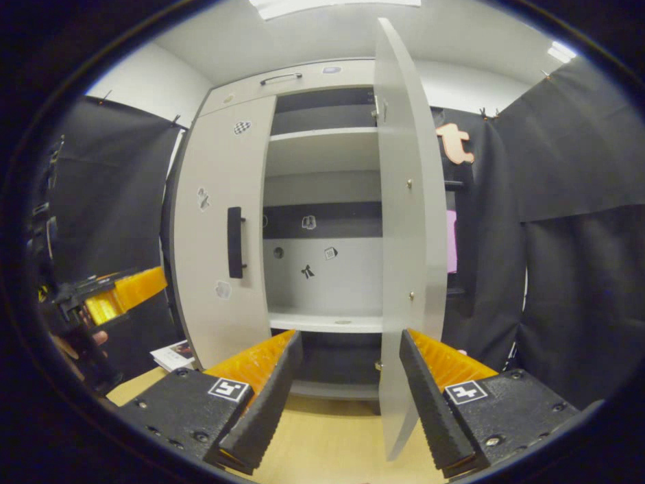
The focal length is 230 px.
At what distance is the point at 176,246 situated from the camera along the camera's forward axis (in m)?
0.440

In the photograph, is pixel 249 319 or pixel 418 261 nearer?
pixel 418 261

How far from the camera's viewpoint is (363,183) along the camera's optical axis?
0.614 m

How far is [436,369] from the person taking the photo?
8.4cm

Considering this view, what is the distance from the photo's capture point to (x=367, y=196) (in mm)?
614

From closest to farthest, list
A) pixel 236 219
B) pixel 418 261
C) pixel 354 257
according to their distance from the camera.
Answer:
pixel 418 261
pixel 236 219
pixel 354 257

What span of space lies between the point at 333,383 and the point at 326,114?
31.86 inches

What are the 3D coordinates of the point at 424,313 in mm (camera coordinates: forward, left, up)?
(122, -64, -52)

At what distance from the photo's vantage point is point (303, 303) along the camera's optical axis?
0.668 metres

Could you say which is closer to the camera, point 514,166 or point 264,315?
point 264,315

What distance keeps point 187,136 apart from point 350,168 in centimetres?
48.8

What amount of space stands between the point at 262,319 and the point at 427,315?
37.3 cm

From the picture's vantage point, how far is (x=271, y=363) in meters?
0.101

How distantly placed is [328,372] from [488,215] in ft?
2.961

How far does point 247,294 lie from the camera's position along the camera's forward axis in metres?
0.416

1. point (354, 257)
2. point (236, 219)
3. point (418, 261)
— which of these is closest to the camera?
point (418, 261)

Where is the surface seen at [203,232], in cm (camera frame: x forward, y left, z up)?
(42.9, 26.3, 2.6)

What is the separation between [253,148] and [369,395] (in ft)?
2.222

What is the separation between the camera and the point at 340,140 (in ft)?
1.365

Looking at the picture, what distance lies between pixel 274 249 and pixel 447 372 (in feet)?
2.127

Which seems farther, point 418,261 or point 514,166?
point 514,166

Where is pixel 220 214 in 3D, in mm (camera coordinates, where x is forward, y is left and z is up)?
(420, 215, 66)

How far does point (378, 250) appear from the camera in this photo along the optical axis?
61.3 cm
